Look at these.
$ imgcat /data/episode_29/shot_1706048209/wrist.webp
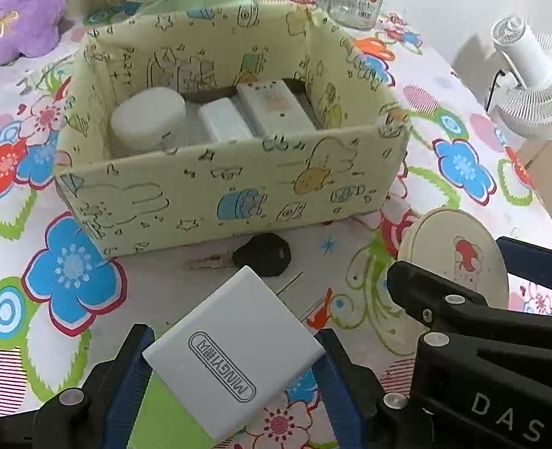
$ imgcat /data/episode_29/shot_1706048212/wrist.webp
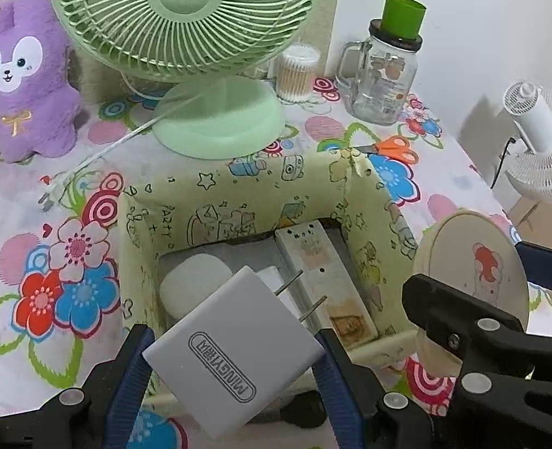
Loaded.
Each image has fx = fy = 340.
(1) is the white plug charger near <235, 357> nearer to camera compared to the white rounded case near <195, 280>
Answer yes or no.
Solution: yes
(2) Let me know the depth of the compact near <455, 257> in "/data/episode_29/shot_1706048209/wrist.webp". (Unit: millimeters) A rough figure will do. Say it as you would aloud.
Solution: one hundred forty-eight millimetres
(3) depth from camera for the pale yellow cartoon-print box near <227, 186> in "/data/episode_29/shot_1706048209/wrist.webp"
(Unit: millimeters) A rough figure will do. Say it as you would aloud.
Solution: one hundred seventy-two millimetres
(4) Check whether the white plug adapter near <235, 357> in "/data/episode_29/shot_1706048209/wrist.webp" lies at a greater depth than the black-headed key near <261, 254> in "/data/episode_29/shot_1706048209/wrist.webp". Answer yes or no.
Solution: no
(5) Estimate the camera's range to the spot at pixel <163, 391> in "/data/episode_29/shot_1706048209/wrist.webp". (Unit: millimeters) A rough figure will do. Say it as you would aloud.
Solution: one hundred seventy-four millimetres
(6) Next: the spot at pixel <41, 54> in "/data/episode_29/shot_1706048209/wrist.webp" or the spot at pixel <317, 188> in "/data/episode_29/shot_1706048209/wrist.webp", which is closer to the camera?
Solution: the spot at pixel <317, 188> in "/data/episode_29/shot_1706048209/wrist.webp"
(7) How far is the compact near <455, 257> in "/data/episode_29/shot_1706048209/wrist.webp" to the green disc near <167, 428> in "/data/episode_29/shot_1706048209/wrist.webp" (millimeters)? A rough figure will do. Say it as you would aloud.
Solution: one hundred eighty-two millimetres
